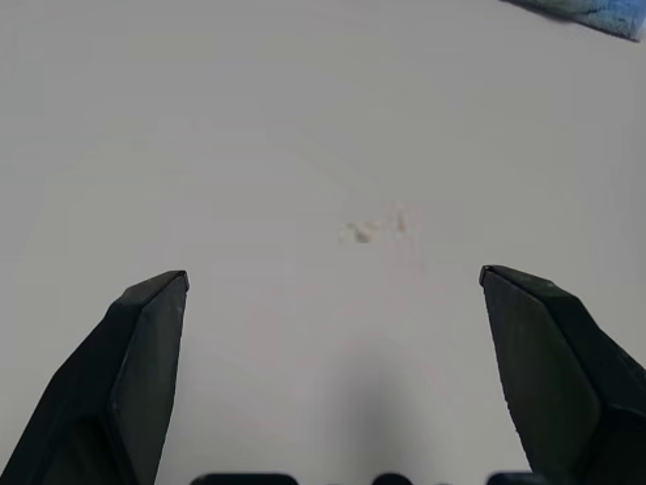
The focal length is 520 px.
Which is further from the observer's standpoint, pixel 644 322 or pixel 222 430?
pixel 644 322

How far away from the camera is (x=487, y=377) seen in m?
0.202

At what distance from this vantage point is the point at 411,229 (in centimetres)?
25.2

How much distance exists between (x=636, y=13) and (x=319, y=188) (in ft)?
1.028

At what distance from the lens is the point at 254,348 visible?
0.194m

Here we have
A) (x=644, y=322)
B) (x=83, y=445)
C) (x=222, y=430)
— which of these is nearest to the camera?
(x=83, y=445)

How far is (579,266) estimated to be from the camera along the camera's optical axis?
253mm

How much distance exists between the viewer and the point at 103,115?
272mm

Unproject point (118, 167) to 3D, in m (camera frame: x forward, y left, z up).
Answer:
(0.247, 0.099, 0.036)

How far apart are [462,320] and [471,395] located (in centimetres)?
3.4

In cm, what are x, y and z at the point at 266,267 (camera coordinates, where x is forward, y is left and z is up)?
(22.1, 2.5, -1.1)

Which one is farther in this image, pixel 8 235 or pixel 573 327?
pixel 8 235

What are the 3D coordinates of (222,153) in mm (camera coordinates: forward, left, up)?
(268, 52, 46)

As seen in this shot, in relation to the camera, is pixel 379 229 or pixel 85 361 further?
pixel 379 229

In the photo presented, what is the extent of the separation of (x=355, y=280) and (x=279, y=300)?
0.035 meters

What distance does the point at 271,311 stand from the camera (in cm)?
20.6

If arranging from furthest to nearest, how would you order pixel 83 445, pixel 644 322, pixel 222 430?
pixel 644 322
pixel 222 430
pixel 83 445

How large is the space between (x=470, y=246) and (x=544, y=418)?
16.1 centimetres

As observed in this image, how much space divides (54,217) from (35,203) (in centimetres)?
1.3

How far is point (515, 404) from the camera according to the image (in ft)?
0.353

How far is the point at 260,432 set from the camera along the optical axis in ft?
0.566

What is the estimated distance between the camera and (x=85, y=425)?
0.073 m

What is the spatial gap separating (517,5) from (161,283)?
44.7 cm
